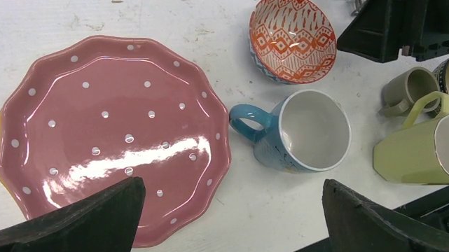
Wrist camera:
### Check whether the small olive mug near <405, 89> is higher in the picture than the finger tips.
Yes.

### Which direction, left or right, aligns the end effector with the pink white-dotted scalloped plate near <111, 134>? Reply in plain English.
Left, I think.

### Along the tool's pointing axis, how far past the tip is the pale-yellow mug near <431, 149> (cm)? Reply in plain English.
13.6 cm along the approach axis.

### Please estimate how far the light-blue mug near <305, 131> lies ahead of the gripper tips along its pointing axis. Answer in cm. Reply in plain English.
Approximately 16.1 cm.

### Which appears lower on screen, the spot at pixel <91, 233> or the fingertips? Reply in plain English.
The spot at pixel <91, 233> is lower in the image.

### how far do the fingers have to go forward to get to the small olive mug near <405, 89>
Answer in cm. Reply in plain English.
That'd be 24.8 cm.

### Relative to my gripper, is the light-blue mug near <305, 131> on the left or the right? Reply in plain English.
The answer is right.

